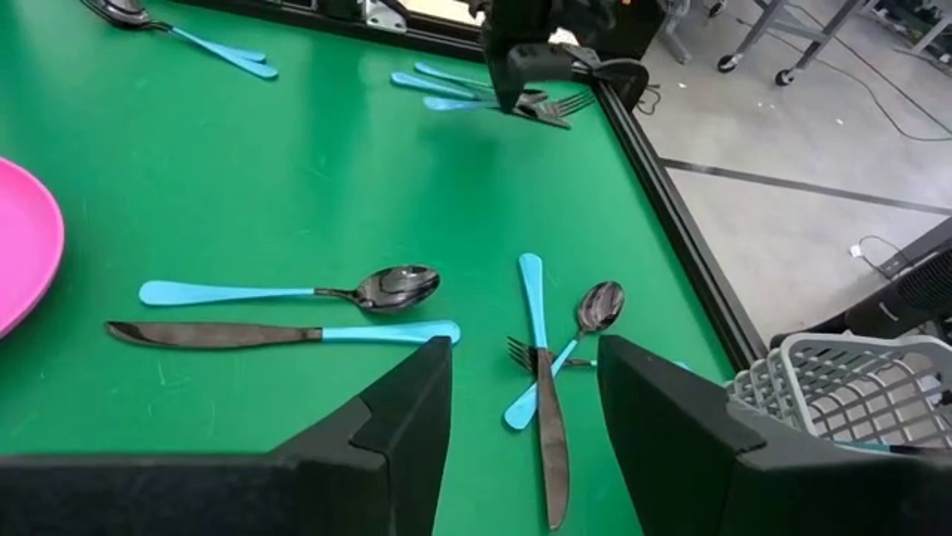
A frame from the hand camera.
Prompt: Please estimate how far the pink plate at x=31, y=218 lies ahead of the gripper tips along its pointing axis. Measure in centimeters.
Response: The pink plate at x=31, y=218 is 20.6 cm ahead.

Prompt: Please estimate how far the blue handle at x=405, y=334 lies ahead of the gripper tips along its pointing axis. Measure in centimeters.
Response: The blue handle at x=405, y=334 is 22.1 cm ahead.

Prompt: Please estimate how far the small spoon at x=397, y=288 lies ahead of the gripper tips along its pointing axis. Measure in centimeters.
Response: The small spoon at x=397, y=288 is 23.6 cm ahead.

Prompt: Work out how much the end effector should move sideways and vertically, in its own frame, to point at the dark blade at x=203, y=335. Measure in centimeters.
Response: You'd move 19.0 cm left and 9.4 cm down.

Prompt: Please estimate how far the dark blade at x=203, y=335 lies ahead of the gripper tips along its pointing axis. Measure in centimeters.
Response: The dark blade at x=203, y=335 is 18.1 cm ahead.

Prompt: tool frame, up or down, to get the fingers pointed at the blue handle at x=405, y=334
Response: It's down in the gripper's frame.

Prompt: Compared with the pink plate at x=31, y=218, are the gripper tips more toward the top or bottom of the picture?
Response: The gripper tips are nearer the bottom of the picture than the pink plate at x=31, y=218.

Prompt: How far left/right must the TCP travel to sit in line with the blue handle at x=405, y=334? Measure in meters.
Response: About 0.065 m left.

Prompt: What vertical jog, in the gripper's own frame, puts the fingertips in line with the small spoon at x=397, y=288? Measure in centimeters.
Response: Shift 8.4 cm down.

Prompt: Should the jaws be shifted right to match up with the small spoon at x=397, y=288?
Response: No

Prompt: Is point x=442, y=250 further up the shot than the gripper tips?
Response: Yes.

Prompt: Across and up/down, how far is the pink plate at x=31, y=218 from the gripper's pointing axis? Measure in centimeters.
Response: Shift 30.1 cm left and 2.2 cm down.

